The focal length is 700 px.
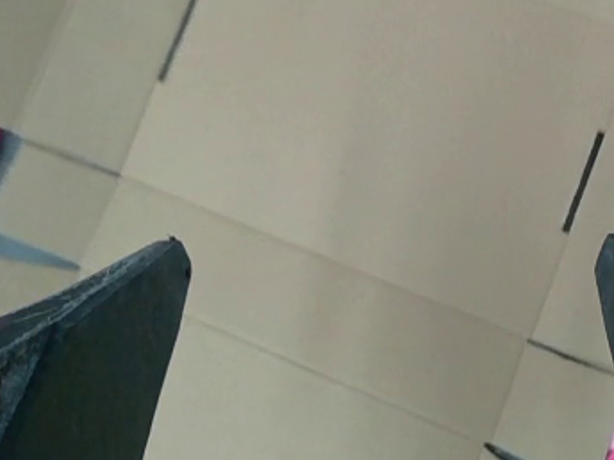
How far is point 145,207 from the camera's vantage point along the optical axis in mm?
444

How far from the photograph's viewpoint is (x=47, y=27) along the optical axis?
0.429 m

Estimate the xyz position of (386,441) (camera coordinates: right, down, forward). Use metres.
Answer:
(0.044, 0.115, 0.393)

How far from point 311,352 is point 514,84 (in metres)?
0.198

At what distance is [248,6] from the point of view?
426mm

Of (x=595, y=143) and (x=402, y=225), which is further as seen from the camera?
(x=402, y=225)

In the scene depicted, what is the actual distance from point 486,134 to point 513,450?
0.175 meters

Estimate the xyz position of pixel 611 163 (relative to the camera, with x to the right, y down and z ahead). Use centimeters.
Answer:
(16.8, -3.6, 36.8)

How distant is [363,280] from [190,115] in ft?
0.476

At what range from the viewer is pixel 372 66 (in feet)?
1.364

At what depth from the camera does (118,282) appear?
0.399ft

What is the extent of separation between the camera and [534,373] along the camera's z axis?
1.194 ft

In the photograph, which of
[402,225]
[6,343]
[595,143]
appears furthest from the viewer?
[402,225]

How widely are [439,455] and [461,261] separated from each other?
105mm

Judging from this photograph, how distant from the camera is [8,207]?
17.94 inches

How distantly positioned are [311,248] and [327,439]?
109 millimetres

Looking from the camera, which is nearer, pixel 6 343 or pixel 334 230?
pixel 6 343

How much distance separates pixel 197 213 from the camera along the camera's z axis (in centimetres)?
44.1

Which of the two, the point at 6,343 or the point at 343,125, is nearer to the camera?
the point at 6,343

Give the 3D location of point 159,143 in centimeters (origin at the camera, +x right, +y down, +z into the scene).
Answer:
(-8.8, -5.3, 43.8)

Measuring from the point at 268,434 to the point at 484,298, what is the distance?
0.486 feet

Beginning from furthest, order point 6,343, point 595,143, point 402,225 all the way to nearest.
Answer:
point 402,225 > point 595,143 > point 6,343

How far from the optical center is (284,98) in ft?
1.395
